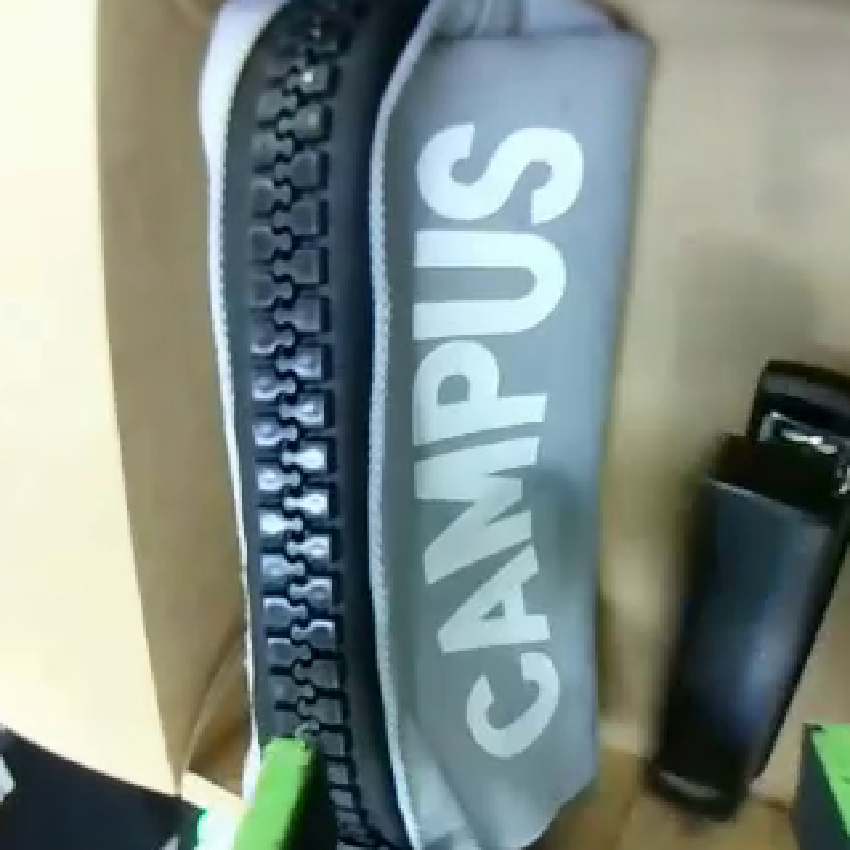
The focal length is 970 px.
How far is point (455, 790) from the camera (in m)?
0.203
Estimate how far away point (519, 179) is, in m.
0.191
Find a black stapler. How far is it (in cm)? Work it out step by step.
Pixel: (747, 591)
Endpoints: (685, 566), (825, 615)
Apparent span = sqrt((825 - 685)^2 + (615 - 566)^2) = 148 px
Actual span ≈ 3.4 cm
Depth = focal length * actual span / apparent span = 970 * 3.4 / 148 = 22.3 cm
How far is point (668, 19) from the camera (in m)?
0.197
